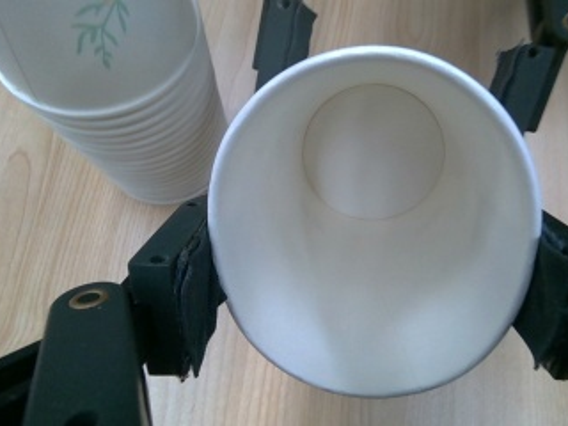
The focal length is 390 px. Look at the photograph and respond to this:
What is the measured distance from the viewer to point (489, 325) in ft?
0.264

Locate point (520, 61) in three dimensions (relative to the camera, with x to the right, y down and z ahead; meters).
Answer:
(0.064, -0.041, 0.098)

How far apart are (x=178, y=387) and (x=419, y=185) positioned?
151 millimetres

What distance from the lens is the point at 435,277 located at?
10.0 cm

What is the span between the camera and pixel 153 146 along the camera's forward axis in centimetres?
16.1

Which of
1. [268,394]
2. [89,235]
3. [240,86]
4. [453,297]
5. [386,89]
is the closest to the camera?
[453,297]

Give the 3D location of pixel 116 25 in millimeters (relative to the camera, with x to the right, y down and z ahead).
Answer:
(-46, -52, 110)

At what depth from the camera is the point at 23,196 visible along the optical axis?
22.3 centimetres

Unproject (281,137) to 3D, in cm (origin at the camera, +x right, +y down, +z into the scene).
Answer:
(0.0, -2.0, 10.0)

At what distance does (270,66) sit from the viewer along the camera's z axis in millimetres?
99

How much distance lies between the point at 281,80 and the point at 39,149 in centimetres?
21.3

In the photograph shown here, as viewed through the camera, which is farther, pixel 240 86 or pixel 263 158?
pixel 240 86

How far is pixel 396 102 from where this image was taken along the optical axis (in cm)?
12.3

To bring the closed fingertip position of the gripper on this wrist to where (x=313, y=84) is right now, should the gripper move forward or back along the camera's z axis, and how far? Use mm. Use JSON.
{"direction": "back", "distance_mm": 26}

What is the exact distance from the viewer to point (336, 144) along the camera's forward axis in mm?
138

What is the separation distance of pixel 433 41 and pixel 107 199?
0.232 metres

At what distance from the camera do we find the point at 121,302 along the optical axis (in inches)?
2.70

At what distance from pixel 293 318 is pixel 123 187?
0.146m

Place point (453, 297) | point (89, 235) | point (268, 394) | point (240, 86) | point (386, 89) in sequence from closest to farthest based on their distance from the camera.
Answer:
point (453, 297), point (386, 89), point (268, 394), point (89, 235), point (240, 86)

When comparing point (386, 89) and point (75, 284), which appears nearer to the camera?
point (386, 89)

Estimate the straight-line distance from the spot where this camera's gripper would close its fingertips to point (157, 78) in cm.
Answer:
8.0

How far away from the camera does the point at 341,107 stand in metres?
0.128

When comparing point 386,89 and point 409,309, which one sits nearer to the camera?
point 409,309

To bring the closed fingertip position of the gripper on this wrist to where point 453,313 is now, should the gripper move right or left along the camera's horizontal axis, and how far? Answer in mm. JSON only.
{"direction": "right", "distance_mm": 22}

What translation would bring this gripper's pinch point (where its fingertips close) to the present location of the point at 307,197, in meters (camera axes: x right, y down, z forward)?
(-0.010, -0.008, 0.032)

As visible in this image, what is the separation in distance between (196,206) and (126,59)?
0.058m

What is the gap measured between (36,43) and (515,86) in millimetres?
130
